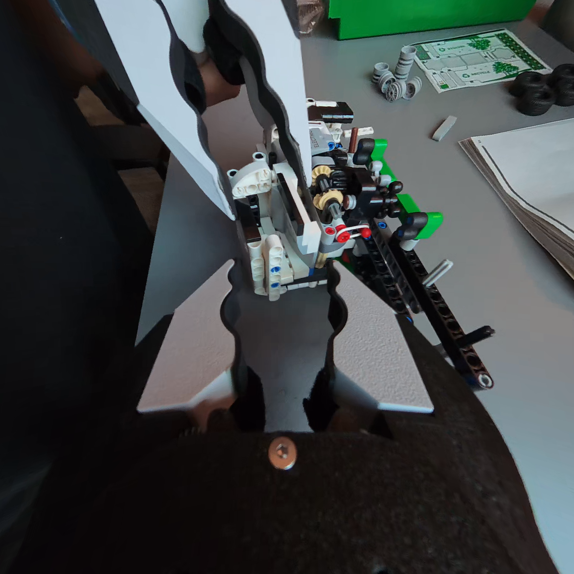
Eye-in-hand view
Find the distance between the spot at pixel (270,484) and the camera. About 4.5 centimetres
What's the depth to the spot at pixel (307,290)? About 19.8 centimetres
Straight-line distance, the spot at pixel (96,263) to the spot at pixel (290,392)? About 17.1 centimetres
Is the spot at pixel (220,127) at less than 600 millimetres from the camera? Yes
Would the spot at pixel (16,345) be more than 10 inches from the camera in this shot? No
